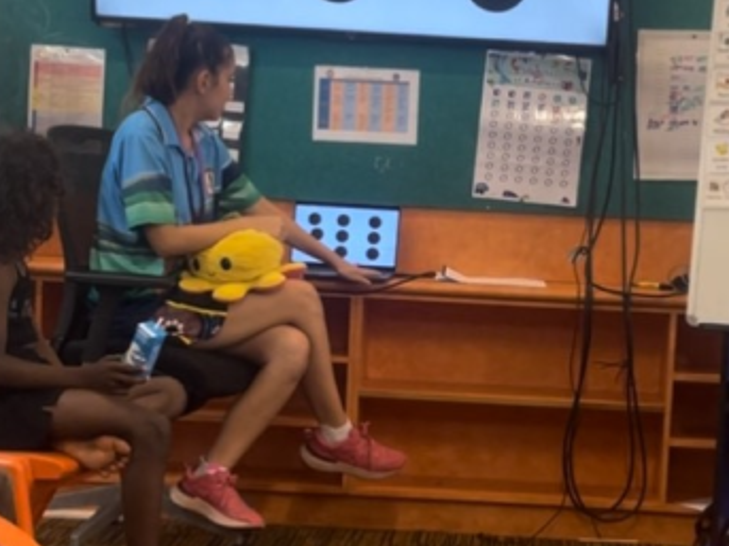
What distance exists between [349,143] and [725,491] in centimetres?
139

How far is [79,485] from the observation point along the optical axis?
2906 mm

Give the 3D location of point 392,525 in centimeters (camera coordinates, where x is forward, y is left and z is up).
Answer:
(369, -8, -70)

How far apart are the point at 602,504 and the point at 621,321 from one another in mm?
511

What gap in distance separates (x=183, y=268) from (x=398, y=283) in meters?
0.63

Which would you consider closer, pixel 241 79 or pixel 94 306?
pixel 94 306

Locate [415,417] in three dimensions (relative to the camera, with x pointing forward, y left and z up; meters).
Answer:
(3.79, -0.15, -0.41)

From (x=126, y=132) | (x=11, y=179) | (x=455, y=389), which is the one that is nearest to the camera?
(x=11, y=179)

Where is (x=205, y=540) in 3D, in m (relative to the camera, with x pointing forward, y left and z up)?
(3.49, 0.41, -0.69)

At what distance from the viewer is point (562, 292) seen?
3497 mm

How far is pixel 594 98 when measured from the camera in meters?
3.63

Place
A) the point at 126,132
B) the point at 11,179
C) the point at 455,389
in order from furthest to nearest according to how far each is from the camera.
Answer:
the point at 455,389 → the point at 126,132 → the point at 11,179

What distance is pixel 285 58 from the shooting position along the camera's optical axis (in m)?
3.72

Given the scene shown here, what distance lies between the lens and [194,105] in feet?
10.3

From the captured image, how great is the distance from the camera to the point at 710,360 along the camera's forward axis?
365 centimetres

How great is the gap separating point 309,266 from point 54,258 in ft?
2.33

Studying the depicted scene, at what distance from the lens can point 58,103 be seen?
12.4 ft

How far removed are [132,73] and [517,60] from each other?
108 cm

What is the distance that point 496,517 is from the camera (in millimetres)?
3662

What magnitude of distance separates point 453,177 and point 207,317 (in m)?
0.90

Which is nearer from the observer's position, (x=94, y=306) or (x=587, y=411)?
(x=94, y=306)

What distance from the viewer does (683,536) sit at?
11.8 ft

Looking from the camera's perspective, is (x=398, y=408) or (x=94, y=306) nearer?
(x=94, y=306)
